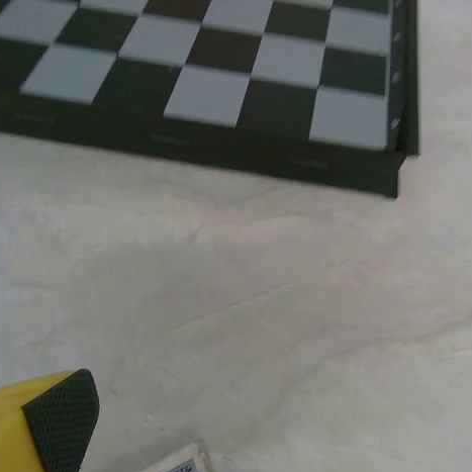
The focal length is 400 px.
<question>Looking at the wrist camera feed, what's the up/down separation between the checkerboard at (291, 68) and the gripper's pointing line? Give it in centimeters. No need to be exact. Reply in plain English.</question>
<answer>Should be 6 centimeters up.</answer>
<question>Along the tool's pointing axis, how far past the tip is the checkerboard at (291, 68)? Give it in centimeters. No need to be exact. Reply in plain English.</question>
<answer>About 19 centimeters.</answer>
